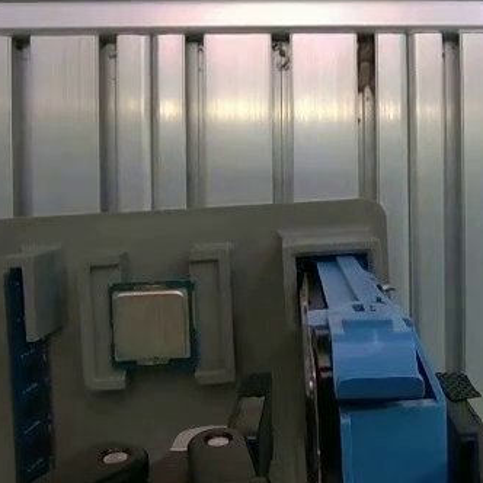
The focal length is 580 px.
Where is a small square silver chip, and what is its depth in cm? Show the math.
Position in the image: (150, 317)
Edges: (149, 285), (152, 364)
Span in the image = √((152 − 149)² + (364 − 285)²) = 79 px
Actual span ≈ 3.4 cm
Distance from the camera = focal length × actual span / span in the image = 580 × 3.4 / 79 = 25.0 cm
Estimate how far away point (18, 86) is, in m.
0.27
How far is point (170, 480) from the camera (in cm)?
10.7
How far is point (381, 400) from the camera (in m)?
0.12
